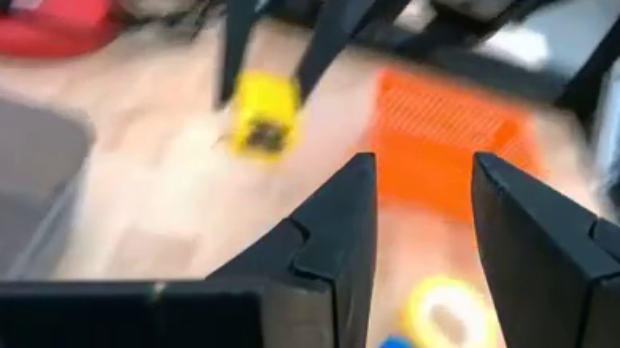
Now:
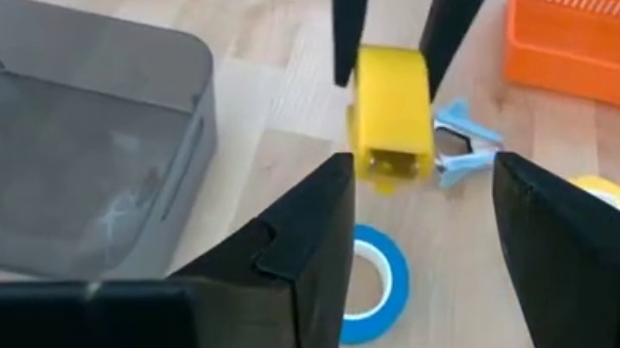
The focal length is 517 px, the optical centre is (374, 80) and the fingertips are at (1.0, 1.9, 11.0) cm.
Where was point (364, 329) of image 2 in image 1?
out of view
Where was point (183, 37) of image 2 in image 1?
[59, 118]
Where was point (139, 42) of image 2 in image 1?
[6, 119]
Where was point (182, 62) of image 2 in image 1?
[54, 144]
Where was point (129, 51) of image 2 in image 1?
out of view
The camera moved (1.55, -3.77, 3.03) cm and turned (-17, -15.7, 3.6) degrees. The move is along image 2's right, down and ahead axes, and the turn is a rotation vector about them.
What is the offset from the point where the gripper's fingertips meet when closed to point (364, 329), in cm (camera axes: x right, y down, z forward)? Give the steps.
In image 1: out of view, so can't triangulate
Depth ~ 26.9 cm
Right of the camera = (x - centre x) * depth / focal length = (364 - 374) * 26.9 / 517 = -0.5 cm
Down from the camera = (y - centre y) * depth / focal length = (329 - 80) * 26.9 / 517 = 13.0 cm
From the fingertips = (right, down, depth) - fingertips = (-0.5, 13.0, 26.9) - (1.0, 1.9, 11.0) = (-1.5, 11.1, 15.9) cm
Would closing now pinch that exact spot? no
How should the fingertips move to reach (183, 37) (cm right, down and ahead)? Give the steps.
In image 1: (59, 118)
Lens distortion: small
Without the rotation = (59, 118) rotated by (17, 15.7, -3.6) degrees = (224, -20)
Shift in y = -20 - 37 = -57 px
Pixels from centre = -20 - 80 = -100 px
Depth = (focal length * move down - pixels from centre * move ahead) / shift = (517 * (-3.77) - (-100) * 3.03) / (-57) = (-1949.09 - (-303)) / (-57) = -1646.09 / (-57) = 28.9 cm
Right of the camera = (x - centre x) * depth / focal length = (183 - 374) * 28.9 / 517 = -10.7 cm
Down from the camera = (y - centre y) * depth / focal length = (37 - 80) * 28.9 / 517 = -2.4 cm
From the fingertips = (right, down, depth) - fingertips = (-10.7, -2.4, 28.9) - (1.0, 1.9, 11.0) = (-11.7, -4.3, 17.9) cm
Would closing now pinch that exact spot? no
